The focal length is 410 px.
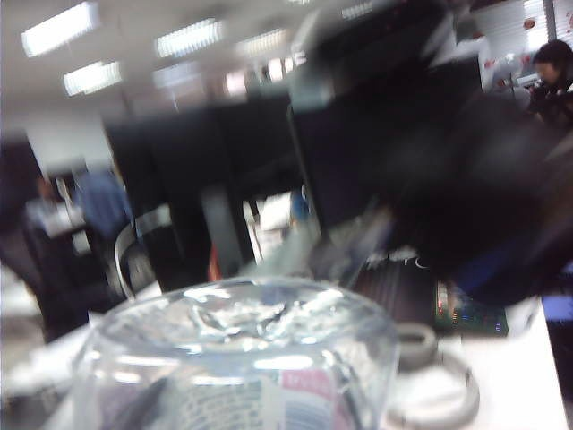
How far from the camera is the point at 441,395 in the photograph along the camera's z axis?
64.6 centimetres

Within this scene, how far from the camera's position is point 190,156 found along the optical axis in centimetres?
101.6

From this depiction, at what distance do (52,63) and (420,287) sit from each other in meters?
5.641

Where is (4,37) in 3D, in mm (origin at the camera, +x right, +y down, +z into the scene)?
(-2844, -1753, 3957)

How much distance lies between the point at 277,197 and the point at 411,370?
728 mm

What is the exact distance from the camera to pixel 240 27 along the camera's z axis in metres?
5.349

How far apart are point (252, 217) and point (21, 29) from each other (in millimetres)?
4124

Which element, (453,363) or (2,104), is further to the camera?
(2,104)

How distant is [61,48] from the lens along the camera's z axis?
183.58 inches

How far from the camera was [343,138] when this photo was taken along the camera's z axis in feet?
3.954

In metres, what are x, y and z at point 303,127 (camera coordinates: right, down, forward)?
(0.024, -0.244, 1.119)

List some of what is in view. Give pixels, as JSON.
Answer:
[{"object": "plastic bottle", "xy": [237, 359]}]

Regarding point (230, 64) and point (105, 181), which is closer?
point (105, 181)

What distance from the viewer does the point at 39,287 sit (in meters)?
1.779

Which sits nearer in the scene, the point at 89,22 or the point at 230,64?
the point at 89,22

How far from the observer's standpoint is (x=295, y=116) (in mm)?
1101

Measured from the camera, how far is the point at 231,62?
18.958 ft

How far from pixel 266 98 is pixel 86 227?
93.98 inches
